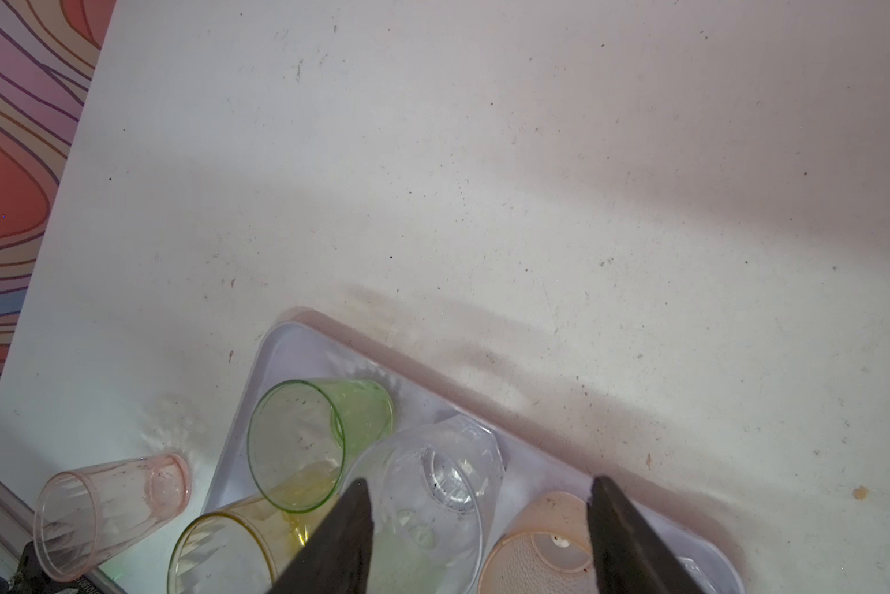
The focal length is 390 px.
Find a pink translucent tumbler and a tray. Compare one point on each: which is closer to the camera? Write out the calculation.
Pink translucent tumbler: pixel (101, 506), depth ≈ 30.3 cm
Tray: pixel (298, 352), depth ≈ 33.7 cm
Depths: 30.3 < 33.7
Closer to the camera: pink translucent tumbler
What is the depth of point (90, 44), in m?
0.489
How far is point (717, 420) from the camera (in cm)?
24.7
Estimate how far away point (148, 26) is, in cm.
44.7
